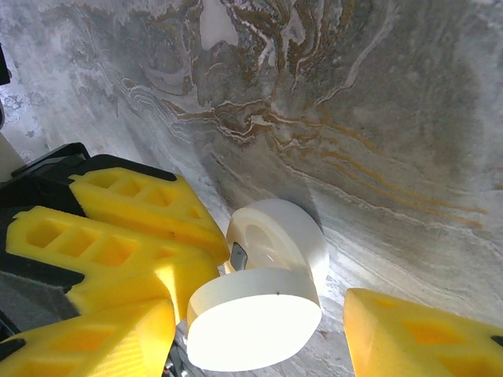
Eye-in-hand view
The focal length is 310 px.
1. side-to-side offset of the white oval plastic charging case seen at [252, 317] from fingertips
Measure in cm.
Left: 0.1 centimeters
